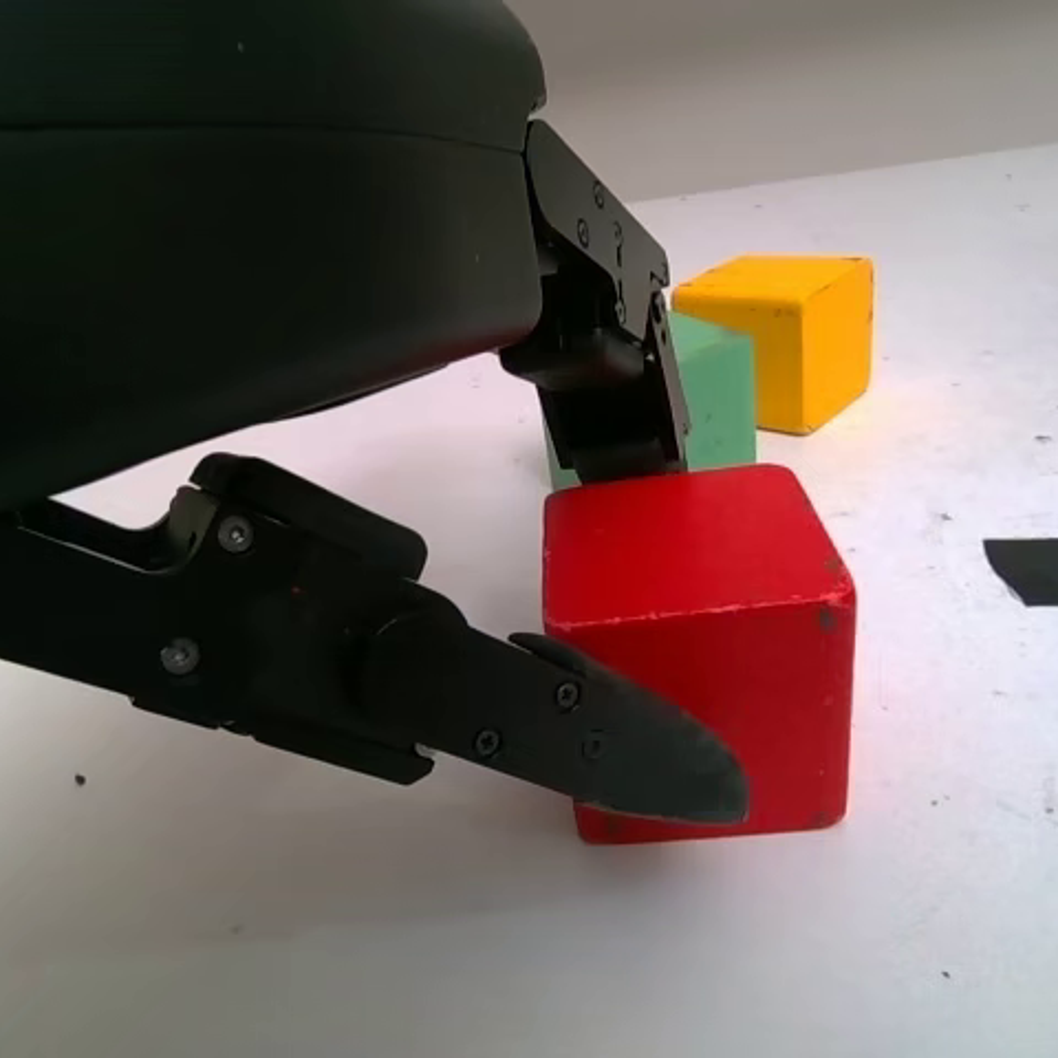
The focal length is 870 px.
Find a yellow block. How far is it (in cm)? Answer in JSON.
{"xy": [803, 309], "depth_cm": 25.2}
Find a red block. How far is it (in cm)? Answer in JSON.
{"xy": [710, 622], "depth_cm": 12.3}
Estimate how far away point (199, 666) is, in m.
0.084
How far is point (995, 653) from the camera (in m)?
0.182
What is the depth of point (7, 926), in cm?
16.5
